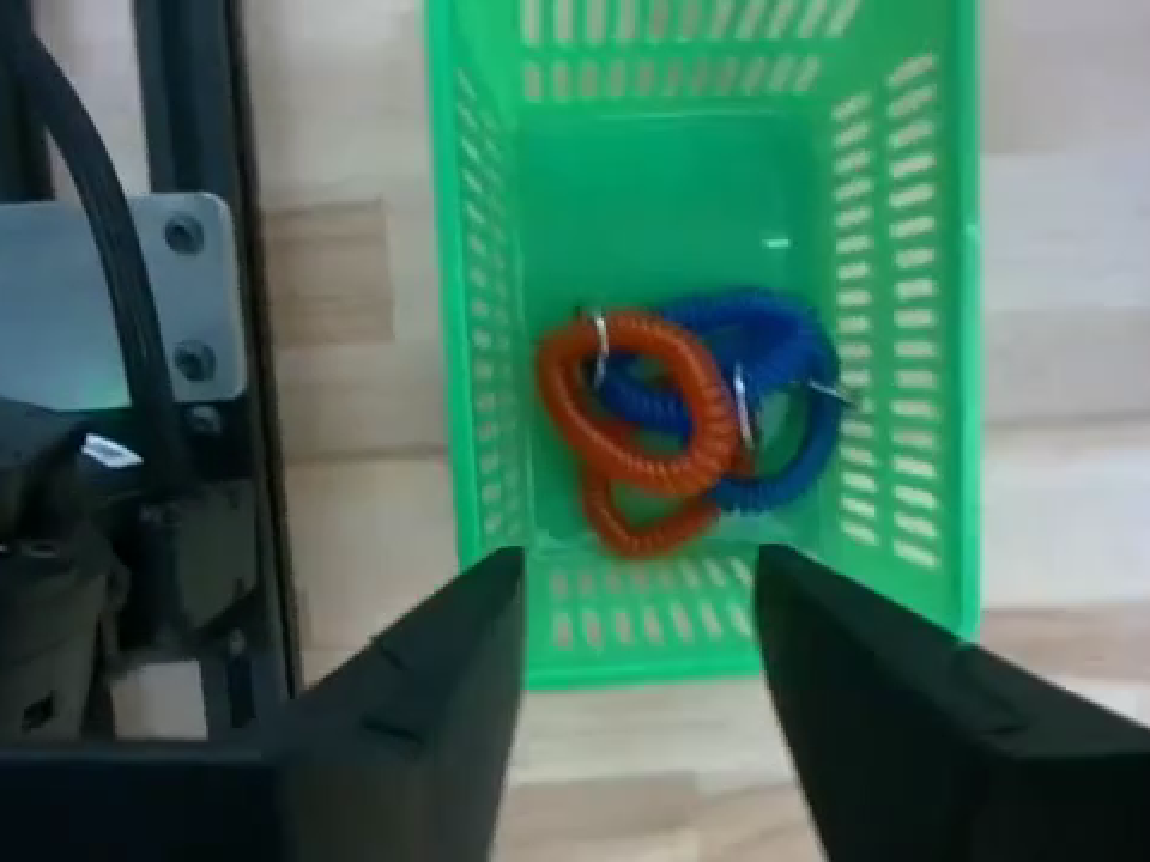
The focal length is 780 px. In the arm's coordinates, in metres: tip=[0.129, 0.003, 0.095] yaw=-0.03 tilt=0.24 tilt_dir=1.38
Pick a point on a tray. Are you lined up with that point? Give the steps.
Tray: at (485, 480)
Going straight down, the gripper lands at: (601, 474)
Offset right in the image ≈ -0.027 m
Offset up in the image ≈ 0.003 m
Image right, in the arm's axes = (cos(yaw), sin(yaw)) = (cos(-0.03), sin(-0.03)) = (1.000, -0.030)
Image up, in the arm's axes = (-sin(yaw), cos(yaw)) = (0.030, 1.000)
Move = offset right · image right + offset up · image up = -0.027 · (1.000, -0.030) + 0.003 · (0.030, 1.000) = (-0.027, 0.004) m
Target = tip + move = (0.129, 0.003) + (-0.027, 0.004) = (0.102, 0.007) m
Distance to move = √((-0.027)² + 0.004²) = 0.027 m
Lined up (within 0.02 m)? 0.027 ≥ 0.02, so no
